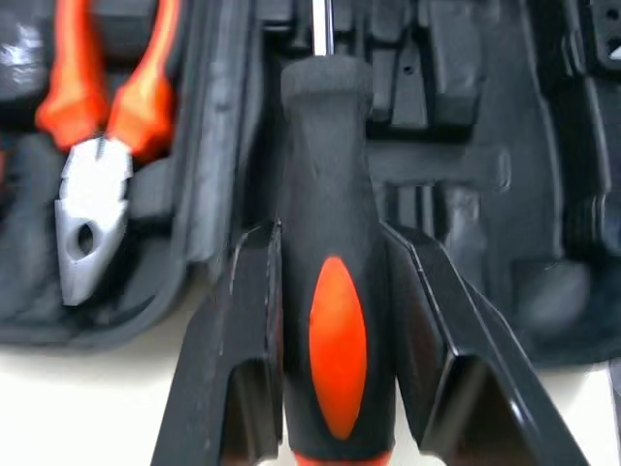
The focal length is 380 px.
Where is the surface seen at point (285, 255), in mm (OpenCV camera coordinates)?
(-5, 5, 78)

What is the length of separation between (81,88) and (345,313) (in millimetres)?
115

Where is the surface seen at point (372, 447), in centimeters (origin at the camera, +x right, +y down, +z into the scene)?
(1.1, 4.0, 7.0)

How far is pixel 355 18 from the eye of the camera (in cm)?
14.7

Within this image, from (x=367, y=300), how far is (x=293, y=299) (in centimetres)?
1.4

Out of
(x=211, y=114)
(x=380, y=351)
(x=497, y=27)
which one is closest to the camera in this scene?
(x=380, y=351)

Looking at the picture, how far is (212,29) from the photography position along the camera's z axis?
0.12 m

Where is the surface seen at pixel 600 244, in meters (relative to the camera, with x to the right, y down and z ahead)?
(0.099, 0.004, 0.130)

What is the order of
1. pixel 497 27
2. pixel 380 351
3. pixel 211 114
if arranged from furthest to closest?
pixel 497 27 > pixel 211 114 > pixel 380 351

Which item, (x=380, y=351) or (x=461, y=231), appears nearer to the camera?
(x=380, y=351)

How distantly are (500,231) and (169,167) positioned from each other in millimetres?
117

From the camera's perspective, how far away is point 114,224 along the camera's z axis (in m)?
0.12

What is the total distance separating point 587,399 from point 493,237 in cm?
6.5

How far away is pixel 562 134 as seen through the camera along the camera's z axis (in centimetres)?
14.7

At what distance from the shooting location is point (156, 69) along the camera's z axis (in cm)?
12.2

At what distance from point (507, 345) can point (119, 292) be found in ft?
0.36

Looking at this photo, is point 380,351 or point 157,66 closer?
point 380,351

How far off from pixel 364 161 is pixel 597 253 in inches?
4.08

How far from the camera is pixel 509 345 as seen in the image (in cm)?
5.7

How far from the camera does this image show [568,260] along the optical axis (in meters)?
0.14

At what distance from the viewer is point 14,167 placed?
12.8 cm

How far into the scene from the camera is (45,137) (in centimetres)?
13.1

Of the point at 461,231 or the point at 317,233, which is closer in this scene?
the point at 317,233
